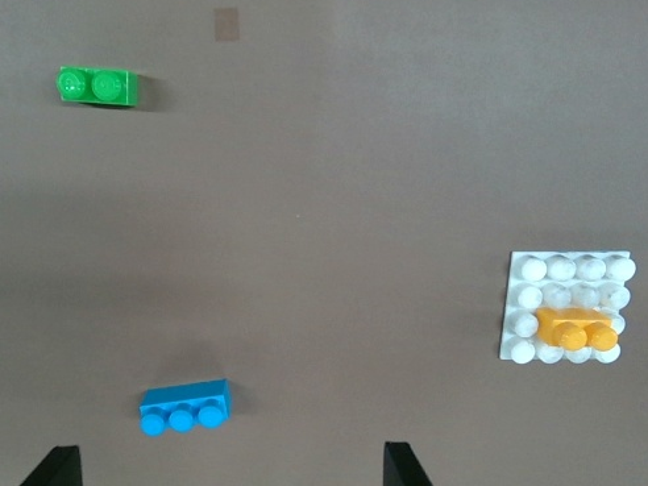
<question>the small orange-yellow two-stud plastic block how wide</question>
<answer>1.8 inches</answer>
